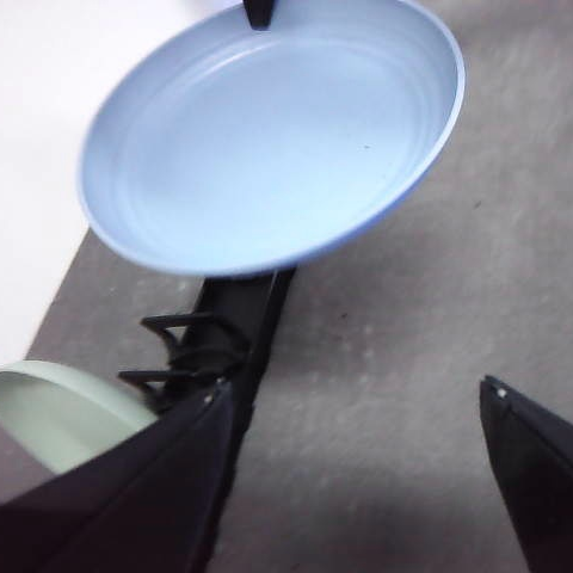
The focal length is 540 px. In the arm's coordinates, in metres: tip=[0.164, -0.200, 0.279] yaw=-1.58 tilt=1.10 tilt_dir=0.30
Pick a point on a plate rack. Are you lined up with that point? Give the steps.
Plate rack: at (222, 336)
Spot straight below the gripper: right of the picture
Offset right in the picture ≈ -0.290 m
Offset up in the picture ≈ 0.232 m
Picture right, in the arm's axes = (cos(yaw), sin(yaw)) = (cos(-1.58), sin(-1.58)) = (-0.009, -1.000)
Picture up, in the arm's axes = (-sin(yaw), cos(yaw)) = (1.000, -0.009)
Move = offset right × picture right + offset up × picture up = -0.290 × (-0.009, -1.000) + 0.232 × (1.000, -0.009) = (0.235, 0.288) m
Goal = tip + move = (0.164, -0.200) + (0.235, 0.288) = (0.399, 0.088) m
Distance to move = √(0.235² + 0.288²) = 0.372 m
Lined up (within 0.02 m)? 0.372 ≥ 0.02, so no
